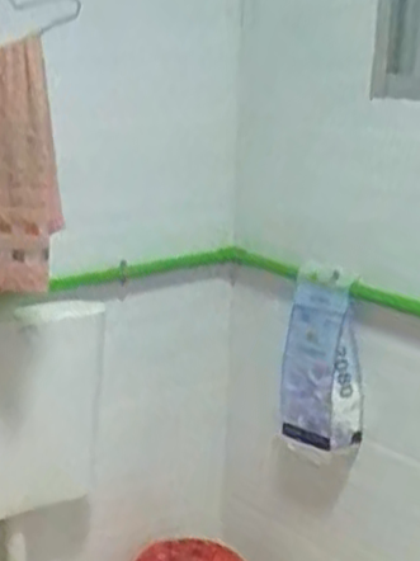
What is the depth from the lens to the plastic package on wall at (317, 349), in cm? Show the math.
Edges: (319, 265), (318, 461)
True size across the view ~ 39.8 cm
Size in the image = sqrt((319 - 318)**2 + (461 - 265)**2) = 196 px
Focal length ~ 900 px
Distance = focal length * true size / size in the image = 900 * 39.8 / 196 = 182.8 cm
